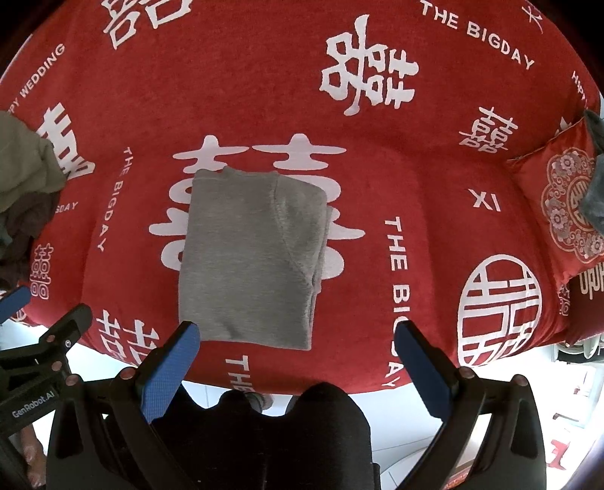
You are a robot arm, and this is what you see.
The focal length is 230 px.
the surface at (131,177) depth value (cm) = 44.4
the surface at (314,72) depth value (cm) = 31.0
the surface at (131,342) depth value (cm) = 35.6
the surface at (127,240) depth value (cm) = 39.3
